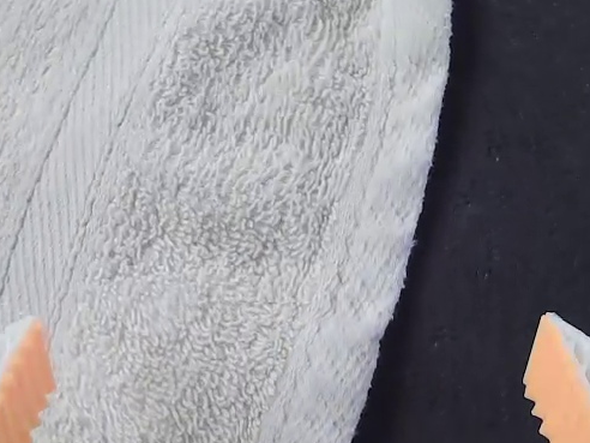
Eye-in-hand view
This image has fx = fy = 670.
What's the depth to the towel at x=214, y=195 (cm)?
14.8 cm
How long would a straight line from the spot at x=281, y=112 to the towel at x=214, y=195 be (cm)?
2.5 cm
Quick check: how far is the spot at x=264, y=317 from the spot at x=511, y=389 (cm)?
5.6 cm
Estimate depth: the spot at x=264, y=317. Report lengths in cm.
14.2 cm
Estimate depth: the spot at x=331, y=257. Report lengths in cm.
14.3 cm
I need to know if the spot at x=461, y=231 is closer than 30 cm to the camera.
yes
